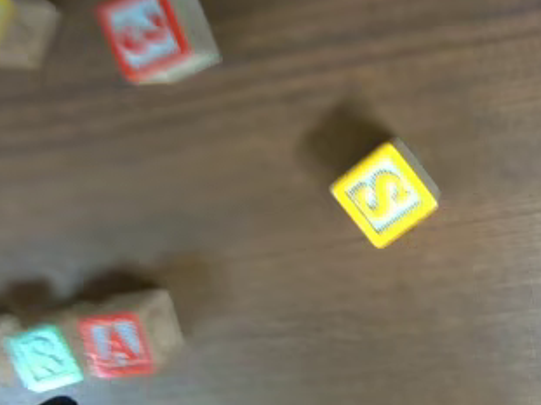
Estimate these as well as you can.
- depth from camera for the spot at pixel (353, 181)
a. 8.6 inches b. 18.4 inches
- a.
- The spot at pixel (414, 106) and the spot at pixel (136, 92): which of them is farther from the lens?
a. the spot at pixel (414, 106) b. the spot at pixel (136, 92)
- b.
- Between the spot at pixel (9, 397) and the spot at pixel (310, 167), what's closest to the camera?
a. the spot at pixel (310, 167) b. the spot at pixel (9, 397)
- a.
- Tell me how far into the scene the spot at pixel (350, 73) sits, measured from the camera.
a. 5.2 inches b. 9.4 inches
- b.
